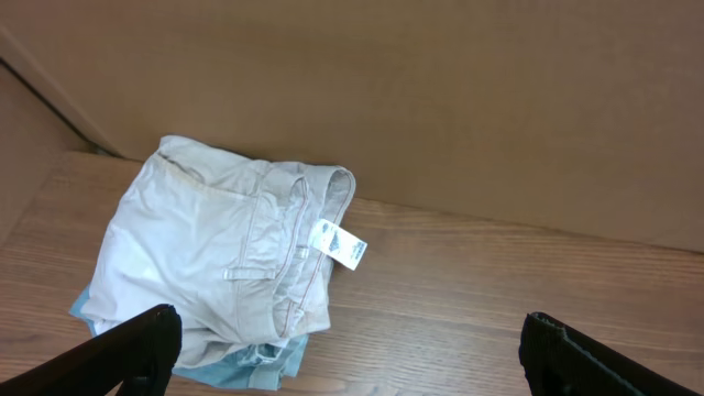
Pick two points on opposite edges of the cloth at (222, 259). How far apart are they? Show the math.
True size ≈ 25.7 cm
Endpoints: (105, 237), (328, 280)
Apparent size = √((328 − 105)² + (280 − 237)²) = 227 px
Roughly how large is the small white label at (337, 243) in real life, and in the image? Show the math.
True size ≈ 6.7 cm
Endpoints: (313, 230), (361, 257)
Apparent size = √((361 − 313)² + (257 − 230)²) = 55 px
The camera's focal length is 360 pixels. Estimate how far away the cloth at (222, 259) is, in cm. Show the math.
Distance = focal length × true size / apparent size = 360 × 25.7 / 227 = 40.8 cm
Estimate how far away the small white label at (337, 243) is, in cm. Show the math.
Distance = focal length × true size / apparent size = 360 × 6.7 / 55 = 43.9 cm
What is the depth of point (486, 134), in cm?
36.9
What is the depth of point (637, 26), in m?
0.240
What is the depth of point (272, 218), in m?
0.436
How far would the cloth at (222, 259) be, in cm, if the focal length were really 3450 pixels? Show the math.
Distance = focal length × true size / apparent size = 3450 × 25.7 / 227 = 390.6 cm
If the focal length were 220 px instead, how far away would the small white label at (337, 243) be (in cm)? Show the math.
Distance = focal length × true size / apparent size = 220 × 6.7 / 55 = 26.8 cm
